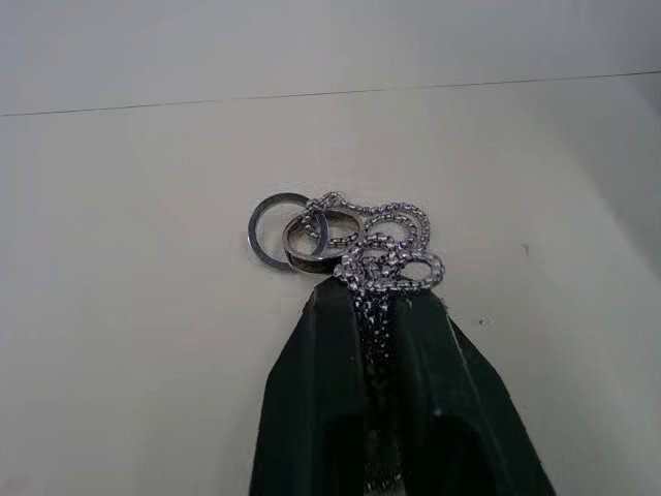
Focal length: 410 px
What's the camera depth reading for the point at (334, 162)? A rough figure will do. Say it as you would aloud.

Thirteen centimetres

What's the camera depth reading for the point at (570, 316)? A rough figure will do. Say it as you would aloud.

Ten centimetres

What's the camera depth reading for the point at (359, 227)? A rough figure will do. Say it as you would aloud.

Eleven centimetres

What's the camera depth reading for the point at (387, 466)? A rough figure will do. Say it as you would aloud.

Seven centimetres

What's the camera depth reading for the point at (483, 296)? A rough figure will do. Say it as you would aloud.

Ten centimetres

